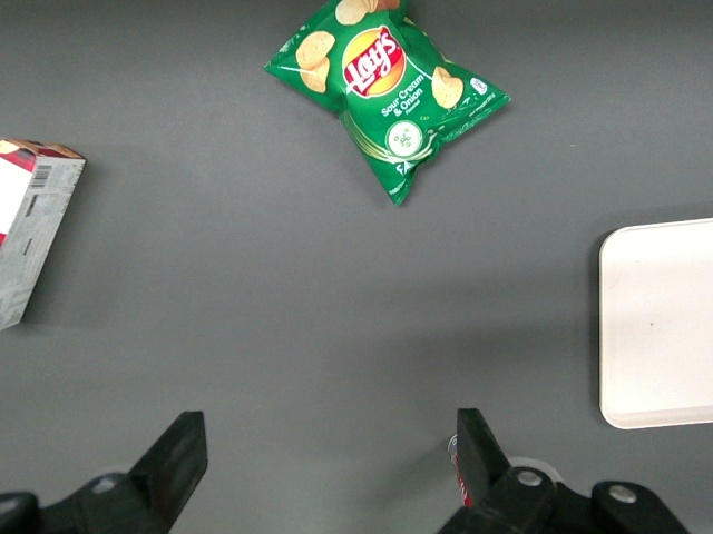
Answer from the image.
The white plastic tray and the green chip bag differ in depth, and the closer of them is the green chip bag.
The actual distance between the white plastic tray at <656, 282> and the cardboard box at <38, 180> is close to 28.6 inches.
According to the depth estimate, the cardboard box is 18.1 inches from the camera.
